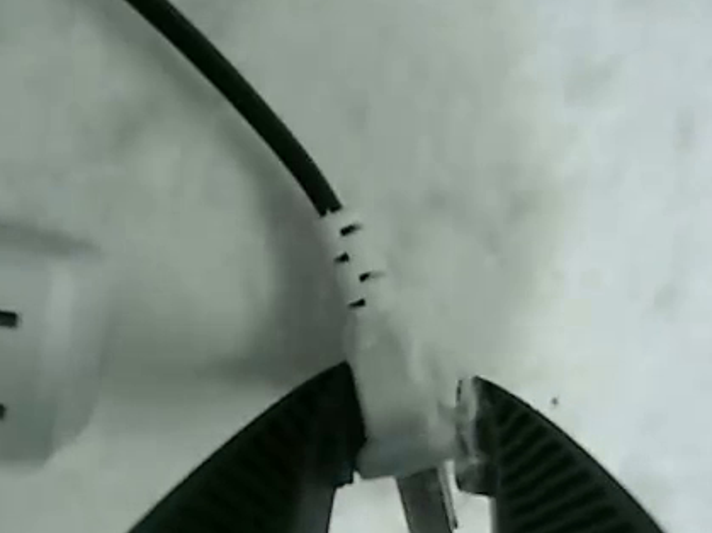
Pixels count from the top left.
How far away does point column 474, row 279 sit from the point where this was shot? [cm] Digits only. 12.5
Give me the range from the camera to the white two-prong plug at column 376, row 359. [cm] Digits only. 11.4
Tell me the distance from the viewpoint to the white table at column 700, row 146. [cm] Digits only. 12.6
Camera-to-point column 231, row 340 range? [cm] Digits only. 12.4
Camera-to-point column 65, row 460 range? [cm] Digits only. 12.4
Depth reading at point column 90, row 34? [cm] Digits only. 11.9
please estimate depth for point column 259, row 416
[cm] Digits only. 11.8
